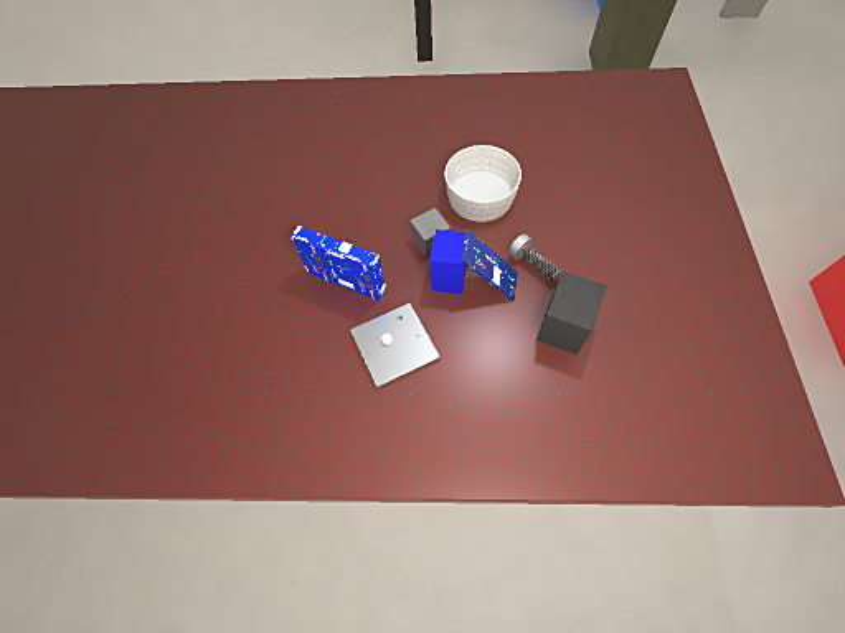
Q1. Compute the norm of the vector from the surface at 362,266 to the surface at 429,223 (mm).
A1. 138

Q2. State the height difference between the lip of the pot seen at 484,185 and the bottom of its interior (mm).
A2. 49

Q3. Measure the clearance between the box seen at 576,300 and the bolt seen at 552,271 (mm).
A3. 22

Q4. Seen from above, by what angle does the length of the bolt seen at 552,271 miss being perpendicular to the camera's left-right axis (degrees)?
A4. 38

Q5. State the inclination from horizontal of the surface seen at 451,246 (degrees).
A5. 0

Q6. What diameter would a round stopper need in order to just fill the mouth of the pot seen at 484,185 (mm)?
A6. 110

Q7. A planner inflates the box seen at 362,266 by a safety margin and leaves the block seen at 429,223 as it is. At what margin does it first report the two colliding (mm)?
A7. 80

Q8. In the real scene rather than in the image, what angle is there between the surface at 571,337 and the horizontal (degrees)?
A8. 90

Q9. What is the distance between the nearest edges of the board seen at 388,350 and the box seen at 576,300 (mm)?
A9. 134

